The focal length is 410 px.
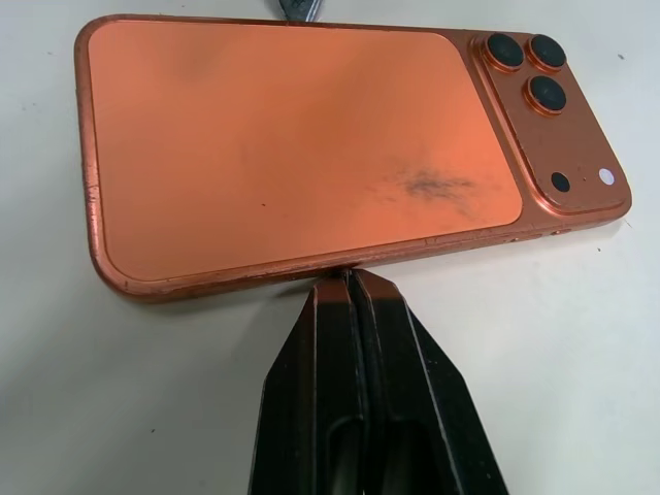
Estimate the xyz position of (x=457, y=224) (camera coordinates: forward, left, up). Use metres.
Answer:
(0.101, -0.033, 0.006)

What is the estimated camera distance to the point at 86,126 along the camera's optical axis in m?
0.085

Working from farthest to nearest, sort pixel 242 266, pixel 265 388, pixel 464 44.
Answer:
pixel 464 44, pixel 242 266, pixel 265 388

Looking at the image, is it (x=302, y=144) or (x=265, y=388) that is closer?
(x=265, y=388)

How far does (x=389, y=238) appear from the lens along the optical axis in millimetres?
95

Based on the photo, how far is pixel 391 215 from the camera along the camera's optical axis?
0.098 metres

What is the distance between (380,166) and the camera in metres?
0.102

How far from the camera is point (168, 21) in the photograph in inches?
3.89

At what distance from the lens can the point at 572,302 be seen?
0.401 feet

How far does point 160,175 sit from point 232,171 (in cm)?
1.5

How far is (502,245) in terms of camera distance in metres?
0.123

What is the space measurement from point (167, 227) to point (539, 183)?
10.1 cm

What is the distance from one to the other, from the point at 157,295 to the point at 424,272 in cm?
6.5

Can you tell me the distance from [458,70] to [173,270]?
0.099 meters

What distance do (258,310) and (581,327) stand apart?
0.096m

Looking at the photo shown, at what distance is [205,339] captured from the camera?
93 millimetres

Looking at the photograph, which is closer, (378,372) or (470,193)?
(378,372)

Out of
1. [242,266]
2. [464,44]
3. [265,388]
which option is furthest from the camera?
[464,44]

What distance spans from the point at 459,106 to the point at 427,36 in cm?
2.6

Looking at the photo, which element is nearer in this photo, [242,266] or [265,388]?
[265,388]

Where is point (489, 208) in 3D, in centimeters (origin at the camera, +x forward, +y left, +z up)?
(10.6, -4.3, 1.0)

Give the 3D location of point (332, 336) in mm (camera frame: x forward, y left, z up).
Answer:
(66, -1, -15)

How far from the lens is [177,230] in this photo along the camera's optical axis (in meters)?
0.084
